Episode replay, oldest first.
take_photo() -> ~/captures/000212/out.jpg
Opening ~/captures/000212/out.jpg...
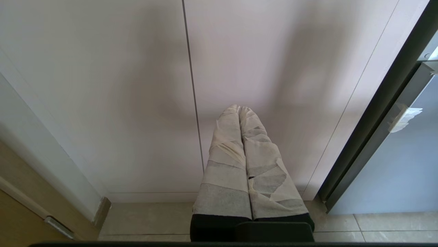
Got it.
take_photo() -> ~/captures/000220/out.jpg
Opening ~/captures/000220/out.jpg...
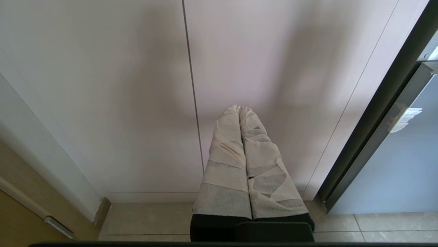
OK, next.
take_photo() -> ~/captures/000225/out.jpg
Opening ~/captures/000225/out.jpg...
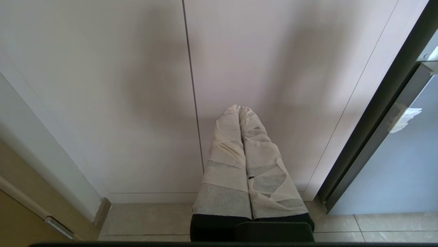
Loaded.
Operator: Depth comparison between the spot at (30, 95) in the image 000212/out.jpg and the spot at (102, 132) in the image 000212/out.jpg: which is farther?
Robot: spot at (102, 132) in the image 000212/out.jpg
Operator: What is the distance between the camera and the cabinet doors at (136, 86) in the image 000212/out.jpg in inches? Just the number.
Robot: 23.4
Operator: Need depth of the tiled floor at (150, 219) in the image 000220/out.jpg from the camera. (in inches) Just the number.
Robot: 41.4
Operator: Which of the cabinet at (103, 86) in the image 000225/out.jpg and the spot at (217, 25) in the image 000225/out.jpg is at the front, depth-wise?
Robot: spot at (217, 25) in the image 000225/out.jpg
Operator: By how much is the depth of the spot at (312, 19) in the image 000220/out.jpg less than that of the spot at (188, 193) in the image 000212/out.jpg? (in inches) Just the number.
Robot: 21.6
